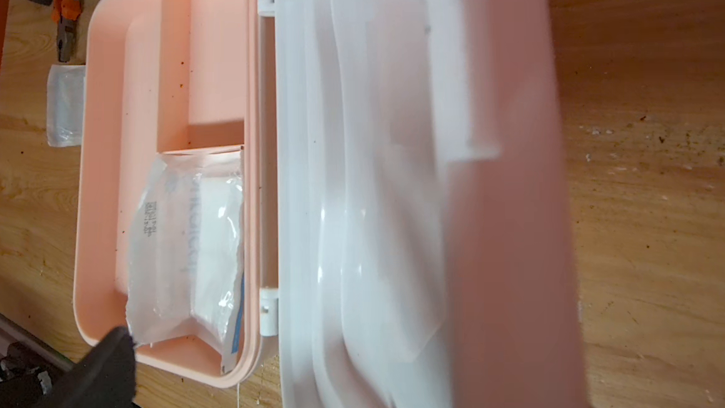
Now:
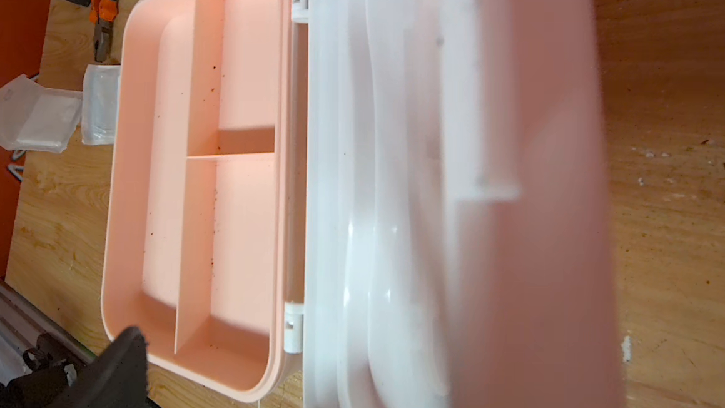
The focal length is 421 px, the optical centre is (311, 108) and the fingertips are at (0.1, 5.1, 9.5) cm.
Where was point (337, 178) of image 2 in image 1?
[307, 165]
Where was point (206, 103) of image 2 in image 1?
[175, 98]
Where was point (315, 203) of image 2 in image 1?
[286, 191]
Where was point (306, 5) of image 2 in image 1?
out of view
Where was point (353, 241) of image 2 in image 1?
[325, 224]
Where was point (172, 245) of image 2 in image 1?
[144, 242]
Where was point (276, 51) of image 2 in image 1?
[243, 44]
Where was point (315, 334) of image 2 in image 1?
[290, 316]
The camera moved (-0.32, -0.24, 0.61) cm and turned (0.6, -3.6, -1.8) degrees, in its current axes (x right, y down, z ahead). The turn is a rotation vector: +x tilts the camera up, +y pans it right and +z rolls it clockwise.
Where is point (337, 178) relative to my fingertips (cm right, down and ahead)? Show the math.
In image 1: (307, 165)
Lens distortion: small
Corrected for the turn = (307, 165) rotated by (-0.6, 3.6, 1.8) degrees = (332, 170)
Parallax in y = 170 - 178 = -8 px, too small to triangulate
Depth: about 21.3 cm
Right of the camera: about 1.3 cm
Down from the camera: about 3.3 cm
Offset = (right, down, depth) - fingertips = (1.3, 3.3, 21.3) - (0.1, 5.1, 9.5) = (1.2, -1.8, 11.8) cm
Would closing now pinch that exact spot? no
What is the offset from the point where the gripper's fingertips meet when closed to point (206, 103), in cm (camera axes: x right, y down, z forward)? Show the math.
In image 1: (175, 98)
Lens distortion: small
Corrected for the turn = (175, 98) rotated by (-0.6, 3.6, 1.8) degrees = (204, 99)
Parallax in y = 99 - 103 = -4 px, too small to triangulate
Depth: about 27.6 cm
Right of the camera = (x - centre x) * depth / focal length = (206 - 311) * 27.6 / 421 = -6.9 cm
Down from the camera = (y - centre y) * depth / focal length = (103 - 108) * 27.6 / 421 = -0.3 cm
Offset = (right, down, depth) - fingertips = (-6.9, -0.3, 27.6) - (0.1, 5.1, 9.5) = (-7.0, -5.4, 18.1) cm
Would closing now pinch that exact spot? no
